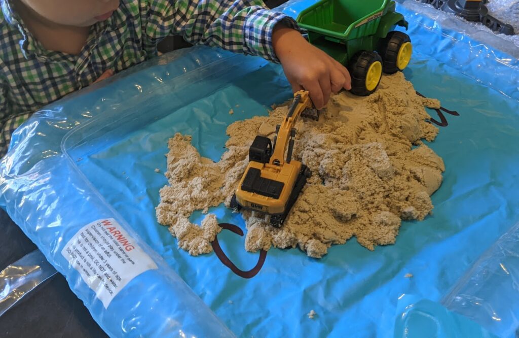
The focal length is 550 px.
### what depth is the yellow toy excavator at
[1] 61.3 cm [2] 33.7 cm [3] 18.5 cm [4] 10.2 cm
1

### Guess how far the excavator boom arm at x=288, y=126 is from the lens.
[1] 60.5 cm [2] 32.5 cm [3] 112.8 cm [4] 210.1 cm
1

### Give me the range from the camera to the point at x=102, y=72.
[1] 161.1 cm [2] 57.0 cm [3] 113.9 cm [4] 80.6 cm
4

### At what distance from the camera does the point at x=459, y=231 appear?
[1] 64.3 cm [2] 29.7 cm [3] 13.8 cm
1

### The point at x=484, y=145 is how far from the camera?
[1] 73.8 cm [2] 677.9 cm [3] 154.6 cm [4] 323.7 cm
1

